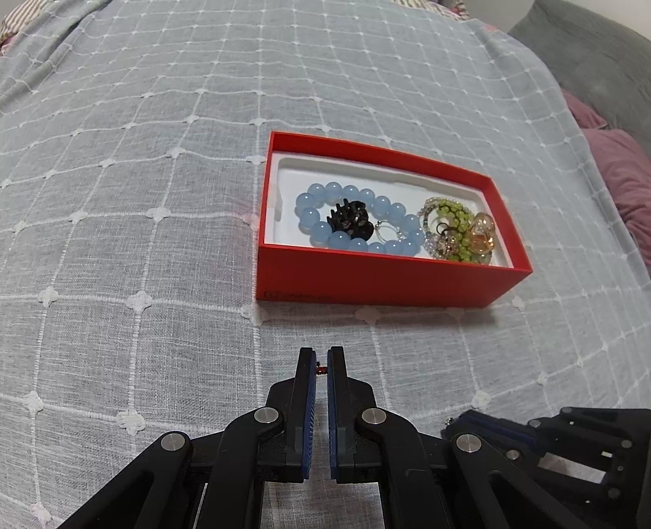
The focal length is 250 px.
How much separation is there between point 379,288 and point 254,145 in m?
0.178

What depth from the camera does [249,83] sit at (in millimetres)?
329

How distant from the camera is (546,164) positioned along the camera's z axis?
43.2cm

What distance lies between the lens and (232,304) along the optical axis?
0.171 metres

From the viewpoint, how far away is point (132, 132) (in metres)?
0.237

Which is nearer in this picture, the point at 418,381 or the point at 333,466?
the point at 333,466

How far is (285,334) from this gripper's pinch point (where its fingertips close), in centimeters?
4.7

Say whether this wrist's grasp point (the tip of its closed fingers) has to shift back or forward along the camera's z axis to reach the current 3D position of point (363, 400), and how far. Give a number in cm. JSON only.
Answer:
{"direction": "back", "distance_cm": 4.2}

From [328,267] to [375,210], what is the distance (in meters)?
0.058

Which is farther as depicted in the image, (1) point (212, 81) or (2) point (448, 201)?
(1) point (212, 81)

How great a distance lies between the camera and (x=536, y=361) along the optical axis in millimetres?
195

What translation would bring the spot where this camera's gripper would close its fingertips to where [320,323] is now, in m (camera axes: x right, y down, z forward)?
(-0.003, -0.004, 0.050)

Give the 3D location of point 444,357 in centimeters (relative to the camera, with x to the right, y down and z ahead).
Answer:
(8.0, 5.7, 18.5)

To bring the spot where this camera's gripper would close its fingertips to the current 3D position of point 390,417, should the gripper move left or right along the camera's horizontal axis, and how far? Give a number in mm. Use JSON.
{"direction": "right", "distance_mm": 19}

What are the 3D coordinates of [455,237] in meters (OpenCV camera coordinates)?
(0.090, -0.025, 0.191)

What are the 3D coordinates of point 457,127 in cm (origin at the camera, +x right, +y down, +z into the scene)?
(21.1, -23.2, 40.5)

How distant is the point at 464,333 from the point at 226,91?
0.367 metres

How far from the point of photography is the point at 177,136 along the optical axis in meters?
0.243

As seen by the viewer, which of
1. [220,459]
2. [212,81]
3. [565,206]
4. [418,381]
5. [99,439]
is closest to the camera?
[220,459]

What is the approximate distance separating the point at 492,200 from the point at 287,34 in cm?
55.1

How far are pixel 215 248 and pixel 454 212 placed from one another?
16.9cm

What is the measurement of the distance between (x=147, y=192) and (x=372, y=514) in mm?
266

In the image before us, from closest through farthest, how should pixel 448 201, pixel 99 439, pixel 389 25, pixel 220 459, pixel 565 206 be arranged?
pixel 220 459
pixel 99 439
pixel 448 201
pixel 565 206
pixel 389 25

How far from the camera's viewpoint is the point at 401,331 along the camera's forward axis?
0.620 feet

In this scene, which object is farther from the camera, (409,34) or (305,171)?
(409,34)

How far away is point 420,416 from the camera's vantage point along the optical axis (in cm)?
15.9

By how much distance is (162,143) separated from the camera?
0.233 meters
